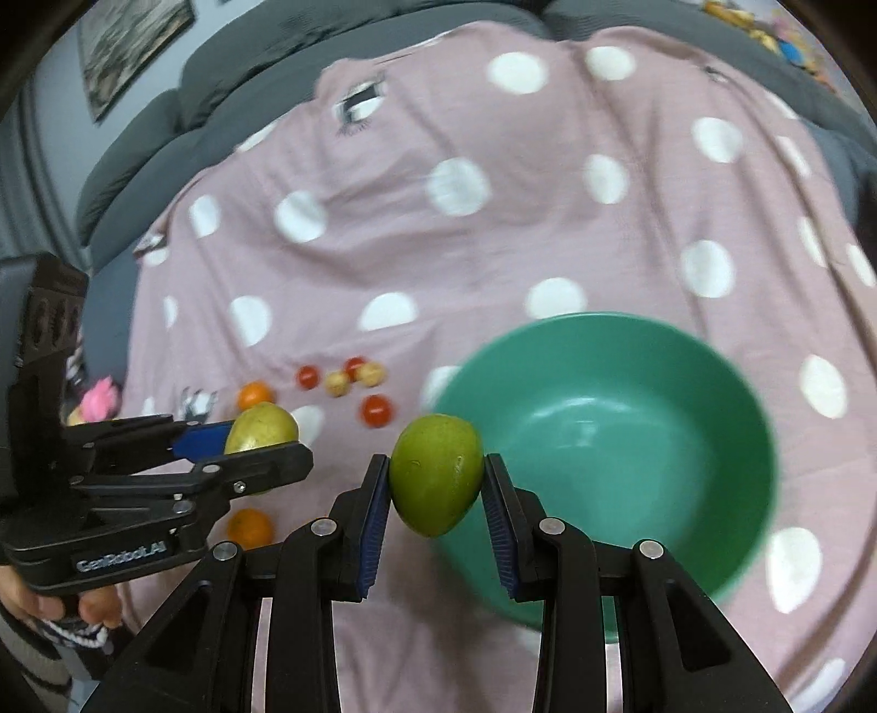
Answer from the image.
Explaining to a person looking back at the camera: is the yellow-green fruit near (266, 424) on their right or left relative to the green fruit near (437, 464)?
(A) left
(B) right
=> (B)
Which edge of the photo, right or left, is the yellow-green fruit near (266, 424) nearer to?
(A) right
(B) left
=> (B)
